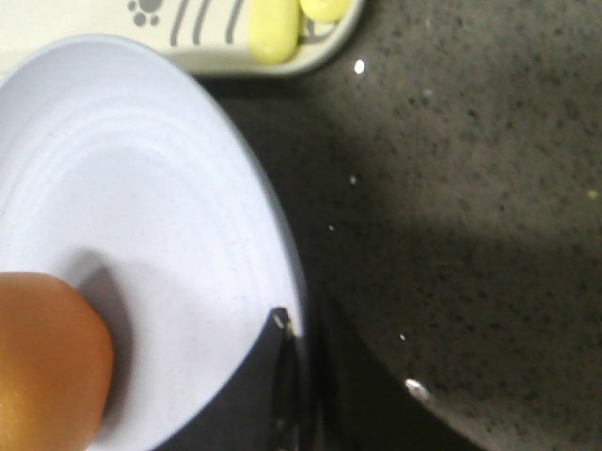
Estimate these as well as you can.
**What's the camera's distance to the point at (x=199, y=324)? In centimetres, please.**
The camera is 15.8 cm from the point at (x=199, y=324).

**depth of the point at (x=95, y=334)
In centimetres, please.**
Looks like 17.3 cm.

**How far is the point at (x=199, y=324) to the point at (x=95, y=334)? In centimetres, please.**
That's roughly 4.4 cm.

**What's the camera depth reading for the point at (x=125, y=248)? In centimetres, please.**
The camera is 18.1 cm from the point at (x=125, y=248).

